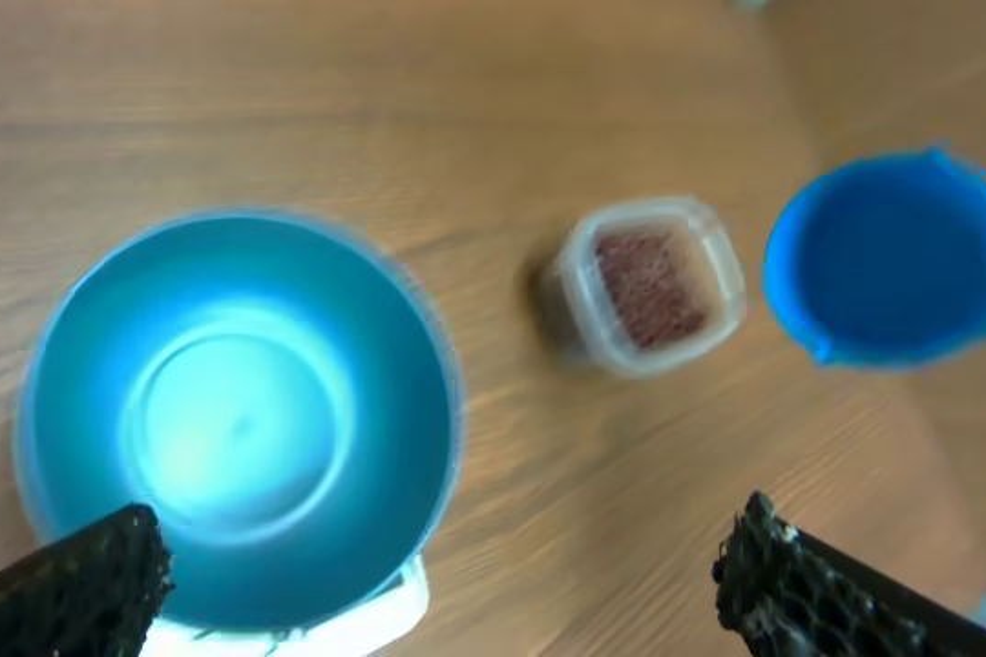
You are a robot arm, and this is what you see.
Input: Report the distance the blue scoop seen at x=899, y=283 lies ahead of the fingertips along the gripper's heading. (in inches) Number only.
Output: 6.4
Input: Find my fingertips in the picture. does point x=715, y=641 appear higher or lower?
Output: lower
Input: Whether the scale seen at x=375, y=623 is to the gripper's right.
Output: no
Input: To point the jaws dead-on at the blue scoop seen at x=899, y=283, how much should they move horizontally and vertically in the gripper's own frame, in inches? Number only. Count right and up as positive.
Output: [7.4, -0.8]
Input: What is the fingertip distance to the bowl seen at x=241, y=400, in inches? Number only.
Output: 8.5
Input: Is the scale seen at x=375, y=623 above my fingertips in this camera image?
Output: no
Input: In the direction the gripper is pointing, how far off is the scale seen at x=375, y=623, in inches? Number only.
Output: 5.7
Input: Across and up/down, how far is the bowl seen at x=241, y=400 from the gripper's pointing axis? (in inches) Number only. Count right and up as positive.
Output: [-4.0, -3.3]
